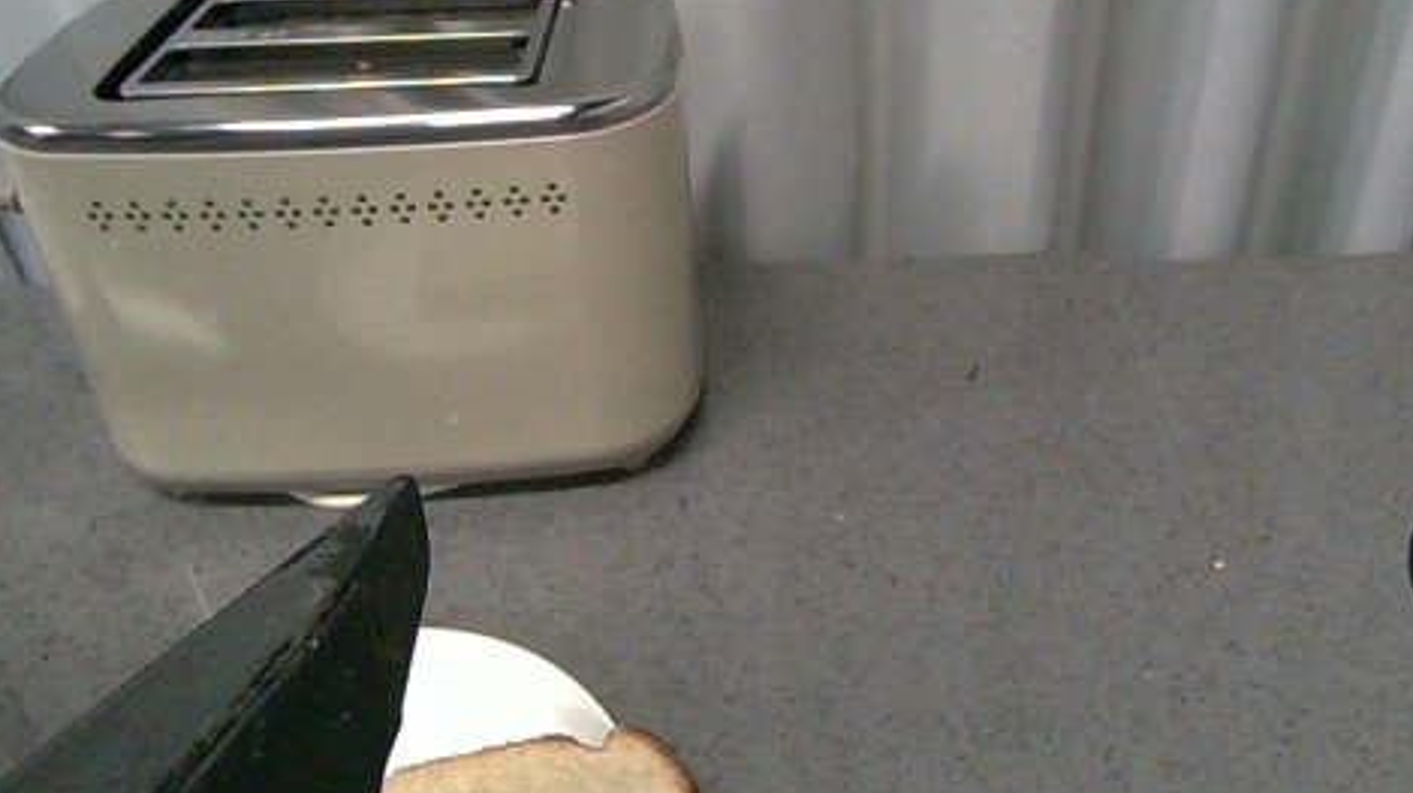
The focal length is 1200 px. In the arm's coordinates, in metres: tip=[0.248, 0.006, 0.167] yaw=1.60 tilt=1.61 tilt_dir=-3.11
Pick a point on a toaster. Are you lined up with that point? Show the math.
Toaster: pixel (357, 218)
Spot straight below the gripper: below the picture
Error right in the picture ~ -0.171 m
Error up in the picture ~ 0.305 m
Picture right, in the arm's axes = (cos(yaw), sin(yaw)) = (cos(1.60), sin(1.60)) = (-0.029, 1.000)
Picture up, in the arm's axes = (-sin(yaw), cos(yaw)) = (-1.000, -0.029)
Move = error right * picture right + error up * picture up = -0.171 * (-0.029, 1.000) + 0.305 * (-1.000, -0.029) = (-0.300, -0.180) m
New position = tip + move = (0.248, 0.006) + (-0.300, -0.180) = (-0.052, -0.174) m
Length of the move = sqrt((-0.300)**2 + (-0.180)**2) = 0.350 m
Lined up (within 0.02 m)? 0.350 >= 0.02, so no
